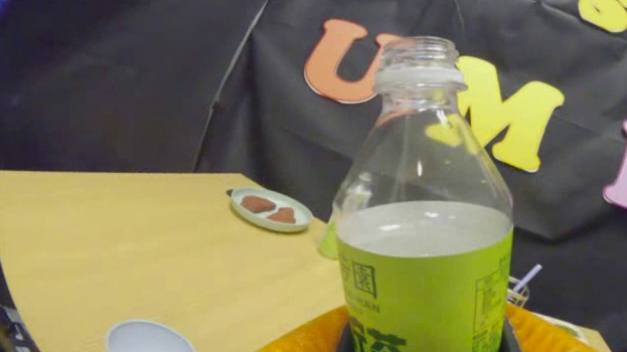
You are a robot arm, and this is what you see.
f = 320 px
(1) Now find how far pixel x=194, y=295 is from the wooden table @ x=182, y=271.
A) 2.5 inches
B) 6.6 inches
C) 4.1 inches
Solution: A
(2) How far away does the pale oval dish @ x=270, y=208 sit from the point where this was shot?
A) 20.0 inches
B) 50.0 inches
C) 31.6 inches
D) 79.1 inches
Solution: C
(3) At what distance from the camera does the wooden table @ x=182, y=271 appear?
A) 80.9 inches
B) 39.0 inches
C) 18.8 inches
Solution: C
(4) what depth is pixel x=433, y=261 at
A) 2.0 inches
B) 3.3 inches
C) 5.5 inches
Solution: B
(5) What depth would a depth sensor at the camera report for pixel x=464, y=170?
A) 7.1 inches
B) 3.6 inches
C) 1.8 inches
Solution: B
(6) Let me know the depth of pixel x=231, y=229.
A) 26.2 inches
B) 18.2 inches
C) 12.6 inches
D) 37.9 inches
Solution: A
(7) Need depth of pixel x=456, y=76 from the camera.
A) 1.8 inches
B) 3.9 inches
Solution: B
